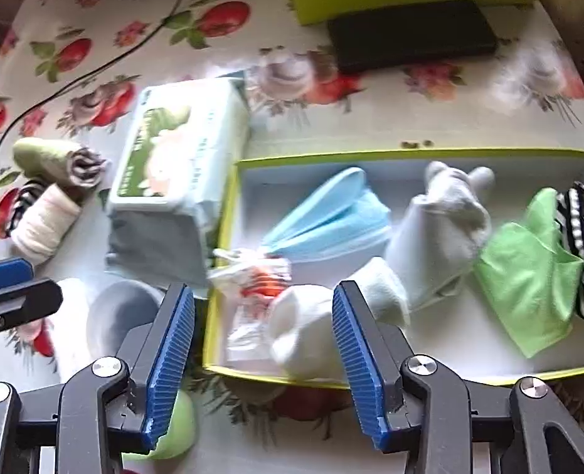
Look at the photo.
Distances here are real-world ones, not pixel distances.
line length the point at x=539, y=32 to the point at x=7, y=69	70 centimeters
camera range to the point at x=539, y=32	29 centimeters
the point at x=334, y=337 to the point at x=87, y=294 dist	23 centimeters
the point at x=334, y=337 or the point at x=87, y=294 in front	The point at x=334, y=337
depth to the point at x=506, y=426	7 centimeters
